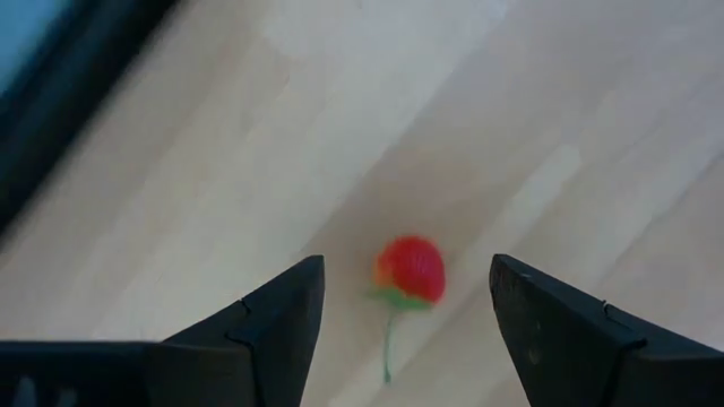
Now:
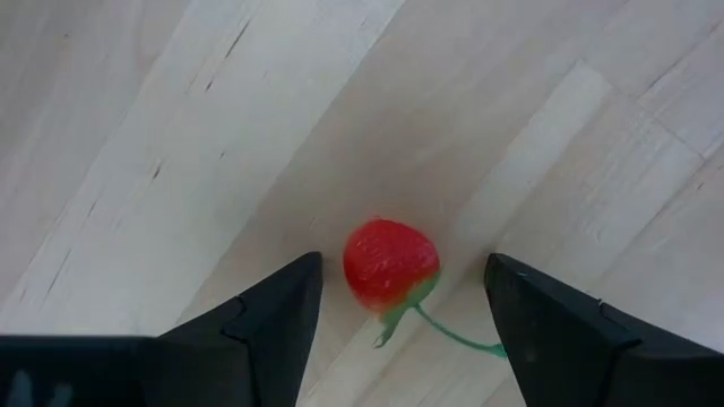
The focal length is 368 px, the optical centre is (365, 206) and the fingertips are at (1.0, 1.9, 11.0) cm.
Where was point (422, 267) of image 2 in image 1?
[432, 281]
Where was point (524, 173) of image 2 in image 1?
[522, 216]
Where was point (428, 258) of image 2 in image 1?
[437, 276]
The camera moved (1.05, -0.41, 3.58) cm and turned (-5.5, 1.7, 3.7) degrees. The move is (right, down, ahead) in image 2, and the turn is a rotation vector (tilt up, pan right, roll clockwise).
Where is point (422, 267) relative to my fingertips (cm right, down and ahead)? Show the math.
Same point in image 1: (432, 281)
Lens distortion: small
With the camera's turn undone = (432, 281) rotated by (5.5, -1.7, -3.7) degrees = (423, 241)
Shift in y = 241 - 267 = -26 px
Pixels from centre = 241 - 206 = 35 px
Depth = (focal length · move down - pixels from centre · move ahead) / shift = (368 · (-0.41) - 35 · 3.58) / (-26) = (-150.88 - 125.3) / (-26) = -276.18 / (-26) = 10.6 cm
Right of the camera = (x - centre x) · depth / focal length = (422 - 365) · 10.6 / 368 = 1.6 cm
Down from the camera = (y - centre y) · depth / focal length = (267 - 206) · 10.6 / 368 = 1.8 cm
From the fingertips = (right, down, depth) - fingertips = (1.6, 1.8, 10.6) - (1.0, 1.9, 11.0) = (0.6, -0.1, -0.4) cm
Between the fingers? yes
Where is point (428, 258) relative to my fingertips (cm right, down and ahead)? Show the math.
Same point in image 1: (437, 276)
Lens distortion: small
With the camera's turn undone = (437, 276) rotated by (5.5, -1.7, -3.7) degrees = (428, 235)
Shift in y = 235 - 258 = -23 px
Pixels from centre = 235 - 206 = 29 px
Depth = (focal length · move down - pixels from centre · move ahead) / shift = (368 · (-0.41) - 29 · 3.58) / (-23) = (-150.88 - 103.82) / (-23) = -254.7 / (-23) = 11.1 cm
Right of the camera = (x - centre x) · depth / focal length = (428 - 365) · 11.1 / 368 = 1.9 cm
Down from the camera = (y - centre y) · depth / focal length = (258 - 206) · 11.1 / 368 = 1.6 cm
From the fingertips = (right, down, depth) - fingertips = (1.9, 1.6, 11.1) - (1.0, 1.9, 11.0) = (0.9, -0.3, 0.1) cm
Between the fingers? yes
